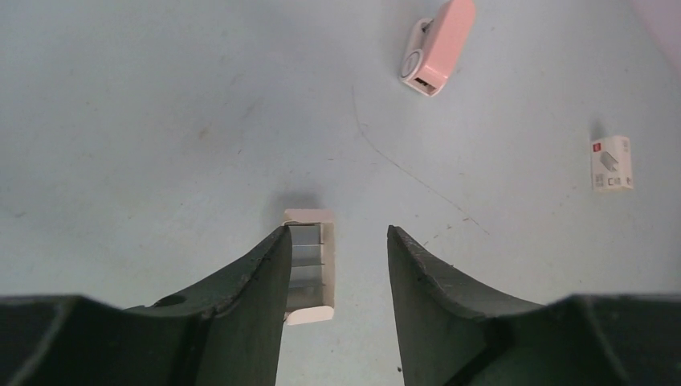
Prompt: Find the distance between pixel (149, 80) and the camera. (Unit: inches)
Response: around 7.5 in

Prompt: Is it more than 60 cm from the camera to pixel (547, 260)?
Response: no

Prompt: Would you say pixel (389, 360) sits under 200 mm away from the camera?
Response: no

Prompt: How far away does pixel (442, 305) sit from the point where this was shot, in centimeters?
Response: around 6.7 cm

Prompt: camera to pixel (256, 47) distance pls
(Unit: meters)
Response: around 0.219 m

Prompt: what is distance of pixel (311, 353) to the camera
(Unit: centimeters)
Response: around 21.4 cm

